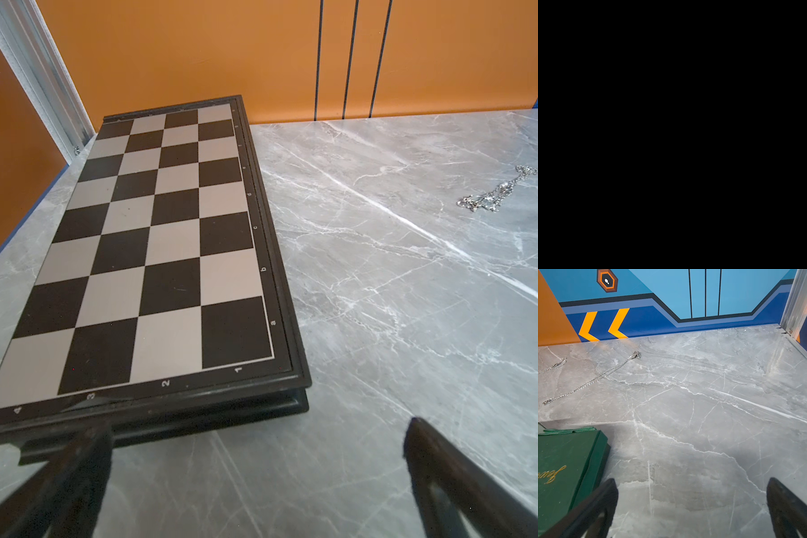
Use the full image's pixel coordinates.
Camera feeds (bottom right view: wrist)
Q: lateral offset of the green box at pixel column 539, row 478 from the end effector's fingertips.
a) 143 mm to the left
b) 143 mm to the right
a)
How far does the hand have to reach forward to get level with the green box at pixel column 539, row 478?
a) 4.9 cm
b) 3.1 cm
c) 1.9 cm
b)
